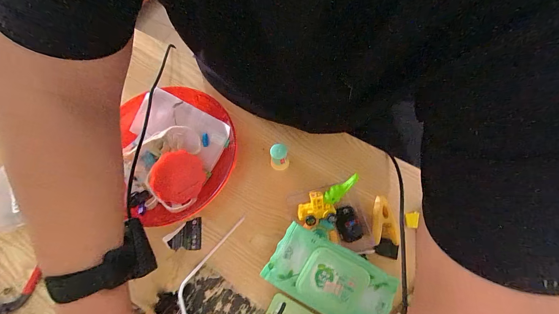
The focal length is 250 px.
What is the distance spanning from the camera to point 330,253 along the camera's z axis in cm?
29.3

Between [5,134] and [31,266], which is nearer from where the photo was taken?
[5,134]

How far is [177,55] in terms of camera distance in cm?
47.8

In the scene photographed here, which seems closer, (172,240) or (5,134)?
(5,134)

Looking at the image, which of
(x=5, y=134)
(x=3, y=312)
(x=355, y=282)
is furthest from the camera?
(x=3, y=312)

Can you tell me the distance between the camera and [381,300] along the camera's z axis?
0.969ft

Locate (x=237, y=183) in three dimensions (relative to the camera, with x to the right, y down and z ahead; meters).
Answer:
(-0.064, 0.041, 0.386)

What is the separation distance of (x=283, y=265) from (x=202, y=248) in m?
0.12

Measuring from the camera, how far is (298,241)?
11.75 inches

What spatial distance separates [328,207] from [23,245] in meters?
0.45

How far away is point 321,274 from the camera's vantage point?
290 millimetres

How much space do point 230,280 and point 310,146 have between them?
22.6 cm

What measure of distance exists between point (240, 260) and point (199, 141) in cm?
18.5

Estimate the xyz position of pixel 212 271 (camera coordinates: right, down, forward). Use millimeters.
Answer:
(-92, 156, 343)

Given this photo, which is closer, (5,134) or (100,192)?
(5,134)

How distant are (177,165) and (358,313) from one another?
30.9 cm

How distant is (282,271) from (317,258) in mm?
45

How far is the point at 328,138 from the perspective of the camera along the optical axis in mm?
405

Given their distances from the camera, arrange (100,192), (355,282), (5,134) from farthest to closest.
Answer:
(355,282) > (100,192) > (5,134)

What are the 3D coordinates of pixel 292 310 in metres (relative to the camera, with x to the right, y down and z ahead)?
(0.015, 0.183, 0.298)

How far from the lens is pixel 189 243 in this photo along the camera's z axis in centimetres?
35.7

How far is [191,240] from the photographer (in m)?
0.36

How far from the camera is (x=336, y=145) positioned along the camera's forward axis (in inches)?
15.74
